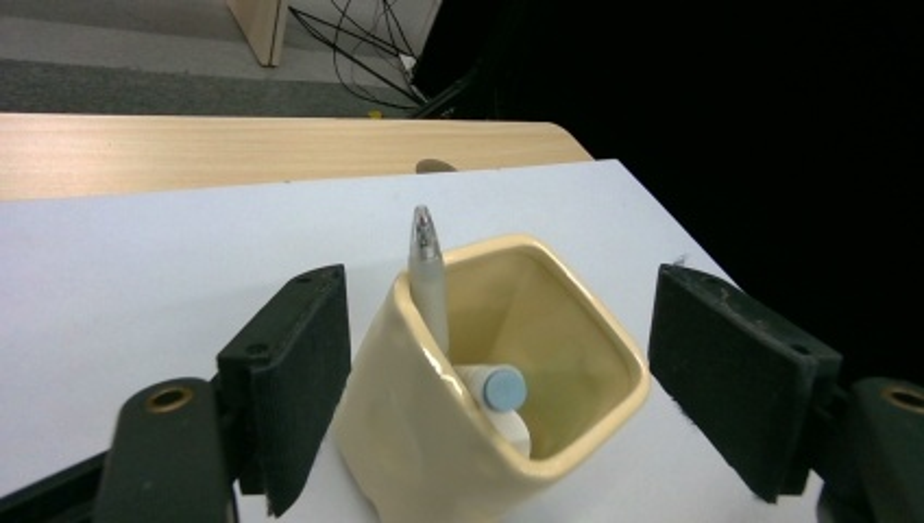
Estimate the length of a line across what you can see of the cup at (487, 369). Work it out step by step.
Real size ≈ 12.9 cm
Endpoints: (348, 469), (591, 296)
Size in the image = √((591 − 348)² + (469 − 296)²) = 298 px
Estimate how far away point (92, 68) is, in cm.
125.8
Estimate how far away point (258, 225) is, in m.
0.29
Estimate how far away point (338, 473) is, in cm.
21.8
